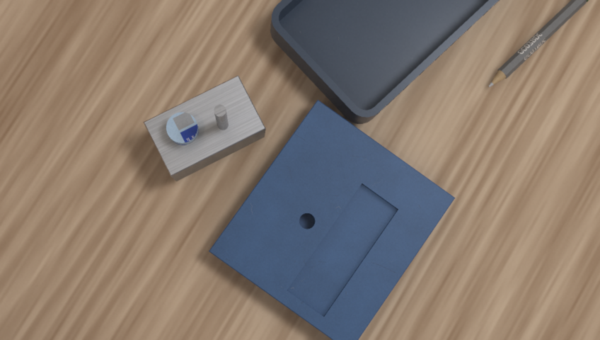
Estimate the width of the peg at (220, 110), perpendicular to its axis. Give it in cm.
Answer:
0.7 centimeters
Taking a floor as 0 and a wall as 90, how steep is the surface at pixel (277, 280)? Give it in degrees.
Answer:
0°
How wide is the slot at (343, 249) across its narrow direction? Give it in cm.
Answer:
2.8 centimeters
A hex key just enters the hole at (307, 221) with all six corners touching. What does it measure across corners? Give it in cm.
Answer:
1.0 centimeters
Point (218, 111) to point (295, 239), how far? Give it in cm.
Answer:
10.5 centimeters
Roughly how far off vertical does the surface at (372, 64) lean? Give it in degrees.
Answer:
90°
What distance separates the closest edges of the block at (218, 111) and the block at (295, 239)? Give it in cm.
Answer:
1.4 centimeters
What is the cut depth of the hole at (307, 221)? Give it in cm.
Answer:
1.1 centimeters
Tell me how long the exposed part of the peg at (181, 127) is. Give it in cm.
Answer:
1.0 centimeters
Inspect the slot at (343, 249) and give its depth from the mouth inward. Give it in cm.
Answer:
0.3 centimeters
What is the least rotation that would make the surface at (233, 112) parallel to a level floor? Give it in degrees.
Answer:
0°
